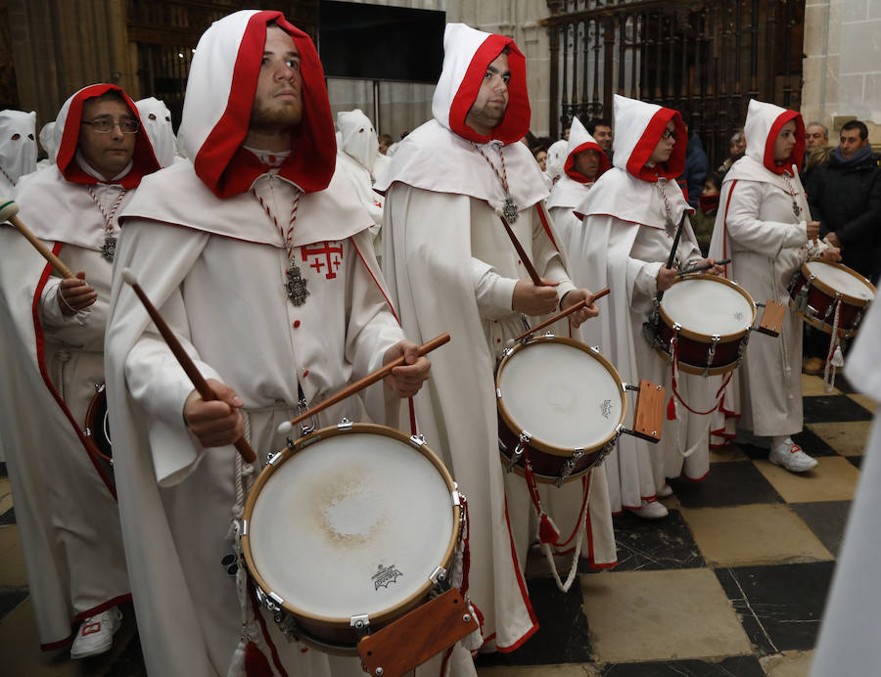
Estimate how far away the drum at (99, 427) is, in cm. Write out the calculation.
Edges: (100, 384), (108, 462)
Physical span ≈ 30.6 cm
Apparent span = sqrt((108 - 100)^2 + (462 - 384)^2) = 78 px
Focal length ≈ 780 px
Distance = focal length * physical span / apparent span = 780 * 30.6 / 78 = 306.0 cm
